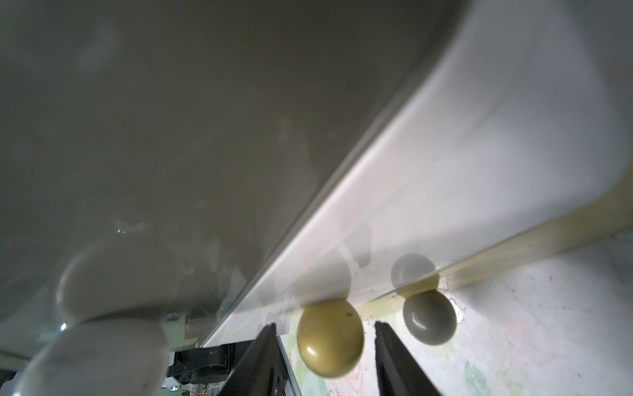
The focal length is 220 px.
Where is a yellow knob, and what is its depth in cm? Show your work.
Location: (330, 339)
Edge pixels: (298, 346), (363, 332)
Apparent size = √((363 − 298)² + (346 − 332)²) = 66 px
Physical size ≈ 2.6 cm
Depth = focal length × physical size ÷ apparent size = 220 × 2.6 ÷ 66 = 8.7 cm
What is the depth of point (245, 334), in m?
0.123
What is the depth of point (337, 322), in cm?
8.5
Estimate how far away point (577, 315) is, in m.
0.105
